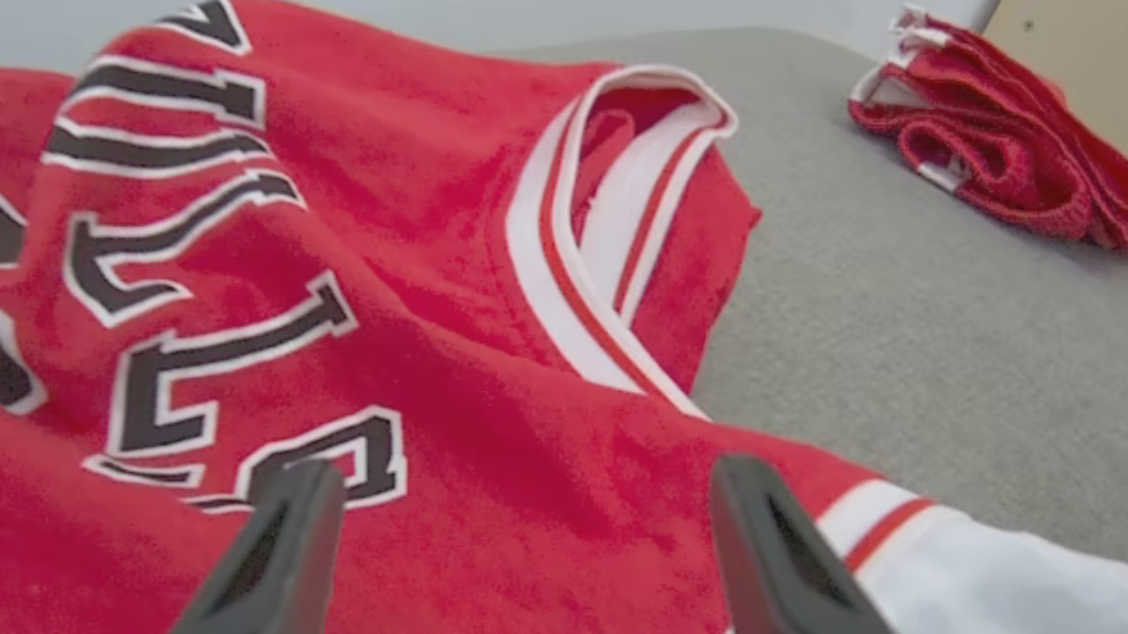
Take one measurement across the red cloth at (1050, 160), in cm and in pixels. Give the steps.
Physical span ≈ 5.0 cm
Edge pixels: (1014, 223), (1076, 117)
Apparent span = √((1076 - 1014)² + (223 - 117)²) = 123 px
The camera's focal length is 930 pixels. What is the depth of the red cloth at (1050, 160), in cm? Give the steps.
Distance = focal length × physical span / apparent span = 930 × 5.0 / 123 = 37.8 cm
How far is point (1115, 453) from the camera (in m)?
0.298
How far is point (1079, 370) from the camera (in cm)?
33.0
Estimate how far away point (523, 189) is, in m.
0.227
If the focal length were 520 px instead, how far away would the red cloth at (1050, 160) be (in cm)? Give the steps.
Distance = focal length × physical span / apparent span = 520 × 5.0 / 123 = 21.1 cm
